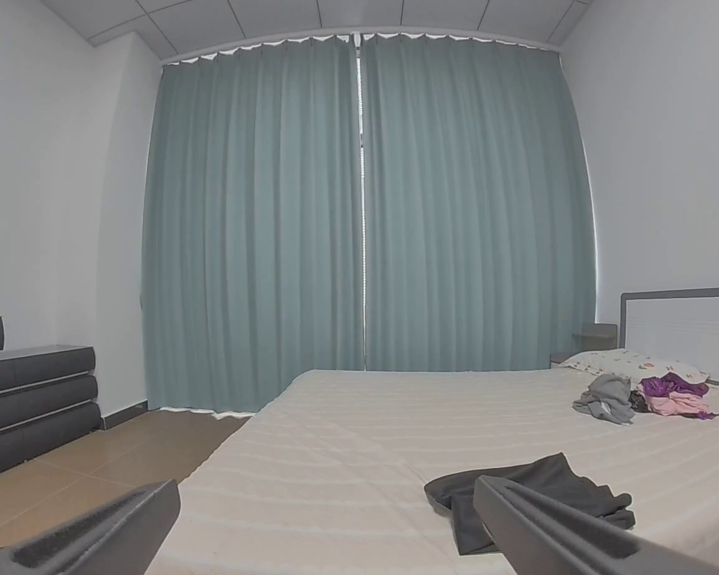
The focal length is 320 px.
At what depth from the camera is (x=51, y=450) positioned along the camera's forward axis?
44.93 inches

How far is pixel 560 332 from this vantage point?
6.729 ft

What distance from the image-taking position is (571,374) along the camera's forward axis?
4.994ft

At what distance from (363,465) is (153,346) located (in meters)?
2.108

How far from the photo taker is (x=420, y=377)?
157.8 cm

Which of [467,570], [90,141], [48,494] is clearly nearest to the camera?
[467,570]

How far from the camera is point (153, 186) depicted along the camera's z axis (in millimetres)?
2140

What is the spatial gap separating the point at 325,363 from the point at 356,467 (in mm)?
1453

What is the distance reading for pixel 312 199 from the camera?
2.112 m

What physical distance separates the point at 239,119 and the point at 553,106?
234.5cm

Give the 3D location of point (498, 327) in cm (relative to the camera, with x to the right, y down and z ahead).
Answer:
(91.7, 24.6, 204.0)

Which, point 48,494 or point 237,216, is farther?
point 237,216

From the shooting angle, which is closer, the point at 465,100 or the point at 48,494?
the point at 48,494

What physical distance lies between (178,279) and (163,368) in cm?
66.3

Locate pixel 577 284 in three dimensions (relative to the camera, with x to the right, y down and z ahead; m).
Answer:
(1.534, -0.059, 2.069)

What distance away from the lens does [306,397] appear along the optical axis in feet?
3.778

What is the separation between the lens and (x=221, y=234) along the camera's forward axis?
6.933 ft

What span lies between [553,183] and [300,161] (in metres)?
1.762

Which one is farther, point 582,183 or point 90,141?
point 582,183

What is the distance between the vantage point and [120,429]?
5.277 ft

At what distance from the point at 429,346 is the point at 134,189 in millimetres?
2348

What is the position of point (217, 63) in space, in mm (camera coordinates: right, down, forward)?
(-1091, -1859, 2220)

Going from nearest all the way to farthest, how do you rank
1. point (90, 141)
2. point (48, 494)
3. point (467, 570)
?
1. point (467, 570)
2. point (48, 494)
3. point (90, 141)
